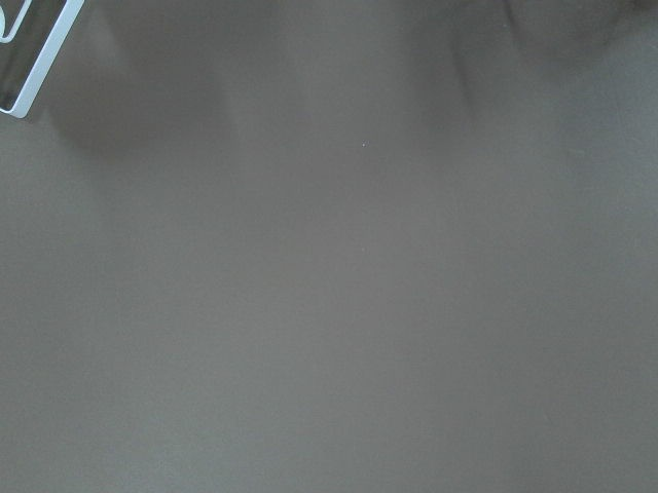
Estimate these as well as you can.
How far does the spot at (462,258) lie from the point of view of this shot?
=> ~13.1 inches
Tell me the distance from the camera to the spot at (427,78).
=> ~13.0 inches
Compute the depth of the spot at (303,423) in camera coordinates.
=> ~13.1 inches
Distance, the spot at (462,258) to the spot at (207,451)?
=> ~8.7 inches
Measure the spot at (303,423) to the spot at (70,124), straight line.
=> ~10.3 inches
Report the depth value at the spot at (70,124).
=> ~13.0 inches
